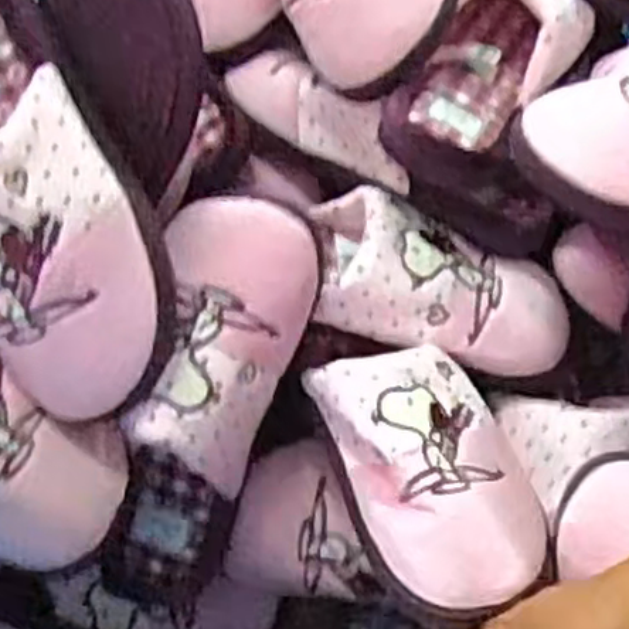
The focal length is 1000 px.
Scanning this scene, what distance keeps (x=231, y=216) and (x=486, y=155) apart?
144 mm

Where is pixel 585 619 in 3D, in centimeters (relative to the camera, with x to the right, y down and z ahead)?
(11.3, 12.7, 41.9)

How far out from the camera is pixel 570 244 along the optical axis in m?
0.616

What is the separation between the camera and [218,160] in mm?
600

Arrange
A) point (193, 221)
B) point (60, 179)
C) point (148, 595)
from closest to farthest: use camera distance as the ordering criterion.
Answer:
point (60, 179), point (193, 221), point (148, 595)

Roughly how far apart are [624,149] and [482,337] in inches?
5.45

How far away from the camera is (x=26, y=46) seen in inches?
19.80

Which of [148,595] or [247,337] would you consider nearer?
[247,337]

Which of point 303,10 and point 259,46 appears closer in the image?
point 303,10

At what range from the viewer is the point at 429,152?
53.8 cm

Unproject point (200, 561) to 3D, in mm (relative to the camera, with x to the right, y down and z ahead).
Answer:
(-66, 143, 591)

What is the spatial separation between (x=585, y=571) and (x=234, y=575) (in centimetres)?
21.0

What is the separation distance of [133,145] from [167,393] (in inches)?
5.00

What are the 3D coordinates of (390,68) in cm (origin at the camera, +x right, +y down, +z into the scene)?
(4.3, -14.0, 56.8)

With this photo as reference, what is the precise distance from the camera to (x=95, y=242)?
0.480 m

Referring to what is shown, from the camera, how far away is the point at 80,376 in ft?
1.634

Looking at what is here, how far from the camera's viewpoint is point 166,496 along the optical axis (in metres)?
0.585

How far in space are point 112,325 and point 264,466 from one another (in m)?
0.145

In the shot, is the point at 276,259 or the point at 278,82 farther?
the point at 278,82

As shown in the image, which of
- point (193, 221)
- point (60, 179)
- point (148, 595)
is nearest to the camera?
point (60, 179)

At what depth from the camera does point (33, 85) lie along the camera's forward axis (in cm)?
47.9

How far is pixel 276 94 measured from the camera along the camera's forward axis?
0.621 meters

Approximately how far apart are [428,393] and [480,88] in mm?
193
